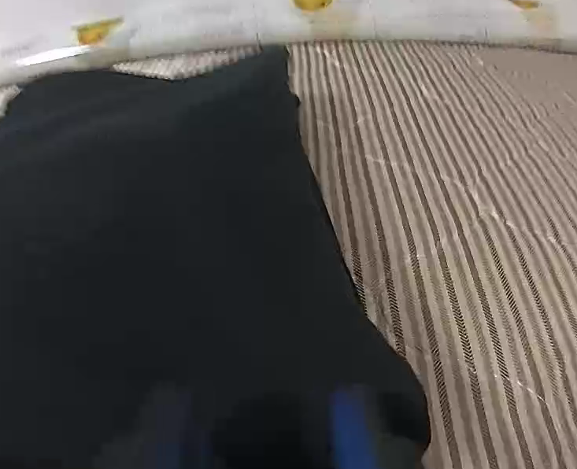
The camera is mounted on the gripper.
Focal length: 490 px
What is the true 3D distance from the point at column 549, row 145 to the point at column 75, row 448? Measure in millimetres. About 362 millimetres.
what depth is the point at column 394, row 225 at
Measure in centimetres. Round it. 28 centimetres from the camera.
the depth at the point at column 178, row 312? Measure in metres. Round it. The camera is 0.18 metres from the point at column 178, row 312.
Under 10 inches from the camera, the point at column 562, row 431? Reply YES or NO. YES.
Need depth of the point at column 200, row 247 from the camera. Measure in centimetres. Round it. Around 20 centimetres.
